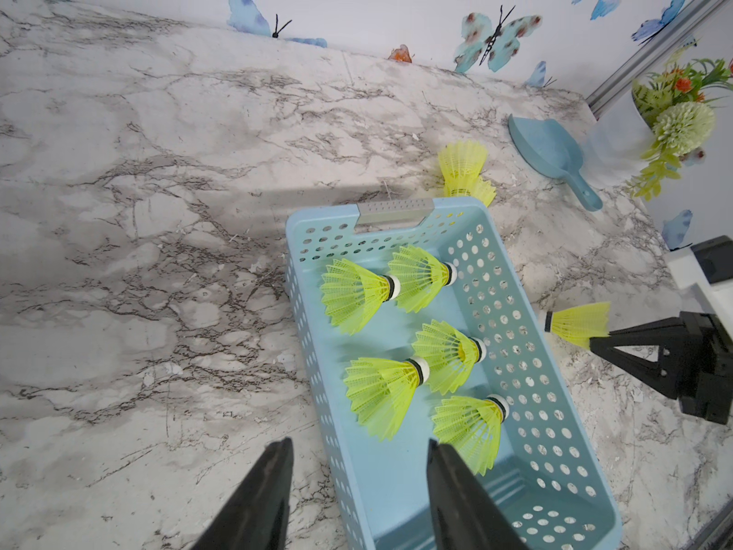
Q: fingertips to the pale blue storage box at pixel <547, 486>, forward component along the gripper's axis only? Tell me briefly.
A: 113 mm.
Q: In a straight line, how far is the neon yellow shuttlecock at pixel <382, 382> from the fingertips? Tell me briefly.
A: Approximately 169 mm.
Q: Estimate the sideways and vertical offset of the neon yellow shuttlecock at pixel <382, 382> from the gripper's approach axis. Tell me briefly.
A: It's 21 mm right and 102 mm down.
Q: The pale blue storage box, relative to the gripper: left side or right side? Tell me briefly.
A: Pretty sure it's right.
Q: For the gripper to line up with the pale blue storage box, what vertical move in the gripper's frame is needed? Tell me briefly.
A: A correction of 201 mm down.
